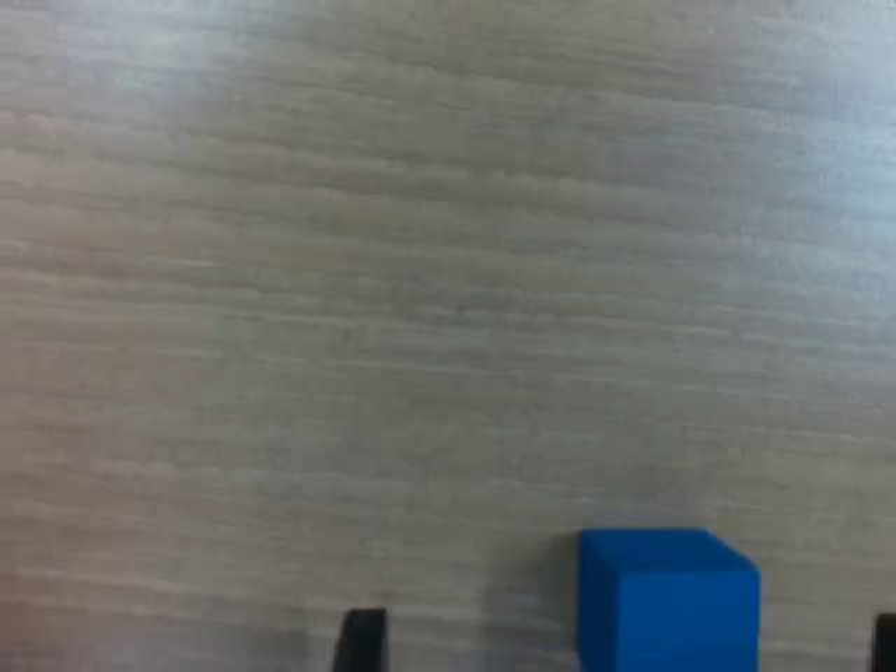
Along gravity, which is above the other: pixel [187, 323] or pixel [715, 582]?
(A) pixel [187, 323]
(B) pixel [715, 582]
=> (B)
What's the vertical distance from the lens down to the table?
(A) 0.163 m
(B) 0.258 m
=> (A)
